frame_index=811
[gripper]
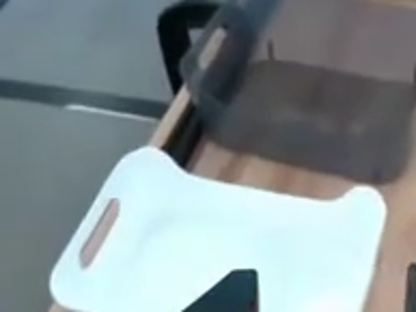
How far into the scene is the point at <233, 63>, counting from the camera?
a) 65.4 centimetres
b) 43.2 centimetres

a

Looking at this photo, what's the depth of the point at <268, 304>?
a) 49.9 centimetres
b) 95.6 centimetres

a

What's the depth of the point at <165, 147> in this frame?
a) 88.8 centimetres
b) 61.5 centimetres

b

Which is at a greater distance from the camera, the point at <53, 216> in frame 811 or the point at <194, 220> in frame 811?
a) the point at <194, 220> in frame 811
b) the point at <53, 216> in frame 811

b

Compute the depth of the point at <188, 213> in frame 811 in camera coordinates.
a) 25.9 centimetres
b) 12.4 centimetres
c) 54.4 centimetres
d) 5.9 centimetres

c

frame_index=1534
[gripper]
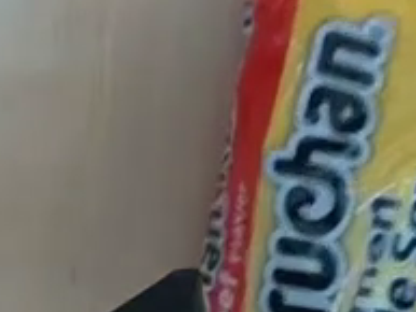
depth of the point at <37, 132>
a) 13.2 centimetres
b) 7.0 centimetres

a

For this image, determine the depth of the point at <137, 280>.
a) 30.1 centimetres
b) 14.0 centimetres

b

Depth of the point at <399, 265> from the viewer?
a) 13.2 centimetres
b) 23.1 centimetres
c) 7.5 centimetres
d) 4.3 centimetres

a

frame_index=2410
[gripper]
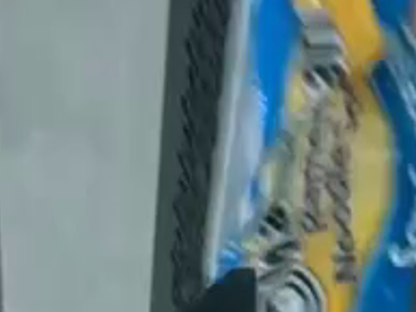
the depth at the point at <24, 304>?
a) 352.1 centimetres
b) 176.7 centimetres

b

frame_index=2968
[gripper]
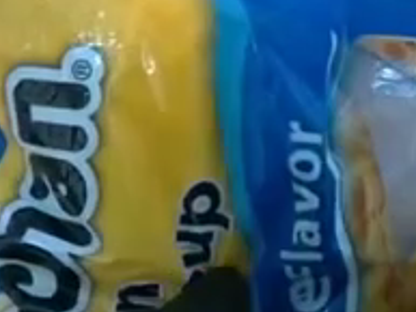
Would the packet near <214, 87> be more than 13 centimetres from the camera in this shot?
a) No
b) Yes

a

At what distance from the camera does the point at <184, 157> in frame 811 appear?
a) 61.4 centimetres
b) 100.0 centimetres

a

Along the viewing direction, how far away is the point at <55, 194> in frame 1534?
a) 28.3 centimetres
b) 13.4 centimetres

b

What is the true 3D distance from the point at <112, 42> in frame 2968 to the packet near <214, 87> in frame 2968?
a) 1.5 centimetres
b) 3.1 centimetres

a

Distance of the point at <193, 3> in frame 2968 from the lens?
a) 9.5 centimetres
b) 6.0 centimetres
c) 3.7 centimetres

a

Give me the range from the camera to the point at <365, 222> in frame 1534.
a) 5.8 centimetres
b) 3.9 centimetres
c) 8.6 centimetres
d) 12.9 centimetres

d

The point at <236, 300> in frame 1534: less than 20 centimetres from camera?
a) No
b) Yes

b

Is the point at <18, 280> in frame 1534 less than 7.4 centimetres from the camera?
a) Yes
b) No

b

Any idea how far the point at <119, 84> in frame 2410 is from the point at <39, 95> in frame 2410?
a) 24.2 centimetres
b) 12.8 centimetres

a

